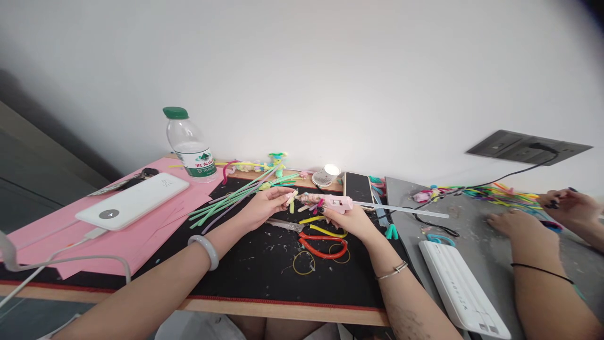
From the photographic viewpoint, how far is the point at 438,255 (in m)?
0.293

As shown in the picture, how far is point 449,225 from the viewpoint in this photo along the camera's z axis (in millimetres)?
390

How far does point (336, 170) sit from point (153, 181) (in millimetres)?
425

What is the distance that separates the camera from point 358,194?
0.402 m

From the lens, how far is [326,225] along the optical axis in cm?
34.0

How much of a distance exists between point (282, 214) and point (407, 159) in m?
0.626

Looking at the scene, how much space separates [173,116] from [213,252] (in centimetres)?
29.6

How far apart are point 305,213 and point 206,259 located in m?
0.206

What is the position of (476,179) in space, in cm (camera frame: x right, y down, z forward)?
(57.7, 4.1, 49.3)

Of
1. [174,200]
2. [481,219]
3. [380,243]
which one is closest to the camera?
[380,243]

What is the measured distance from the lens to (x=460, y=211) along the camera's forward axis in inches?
17.47

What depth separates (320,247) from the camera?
11.61 inches

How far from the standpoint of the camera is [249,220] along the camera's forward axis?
25.4cm

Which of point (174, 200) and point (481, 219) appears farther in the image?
point (481, 219)

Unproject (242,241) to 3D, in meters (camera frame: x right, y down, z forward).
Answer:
(-0.112, 0.178, 0.281)

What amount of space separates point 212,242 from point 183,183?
0.671ft

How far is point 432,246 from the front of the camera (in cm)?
30.7

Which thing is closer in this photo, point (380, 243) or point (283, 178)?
point (380, 243)

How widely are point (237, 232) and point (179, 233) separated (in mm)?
122

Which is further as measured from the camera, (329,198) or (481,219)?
(481,219)

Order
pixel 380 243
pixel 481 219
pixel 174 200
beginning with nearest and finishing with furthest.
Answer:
pixel 380 243 < pixel 174 200 < pixel 481 219

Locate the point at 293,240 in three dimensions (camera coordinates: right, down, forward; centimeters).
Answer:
(-1.7, 18.7, 29.8)

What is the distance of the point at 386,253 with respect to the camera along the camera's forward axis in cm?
24.9
